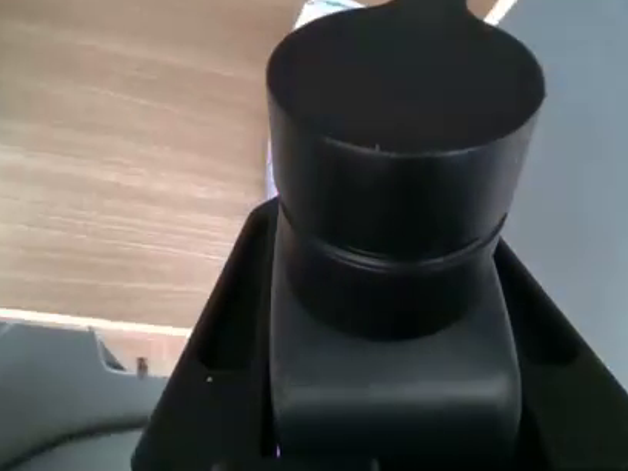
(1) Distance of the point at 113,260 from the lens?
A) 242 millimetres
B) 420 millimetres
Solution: B
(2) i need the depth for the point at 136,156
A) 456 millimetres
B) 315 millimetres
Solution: A
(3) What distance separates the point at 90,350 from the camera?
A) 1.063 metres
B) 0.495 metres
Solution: A
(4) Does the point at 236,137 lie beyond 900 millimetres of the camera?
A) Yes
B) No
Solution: B
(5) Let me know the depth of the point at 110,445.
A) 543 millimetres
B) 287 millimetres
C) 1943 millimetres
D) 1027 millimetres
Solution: D
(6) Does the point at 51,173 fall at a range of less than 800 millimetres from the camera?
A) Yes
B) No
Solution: A
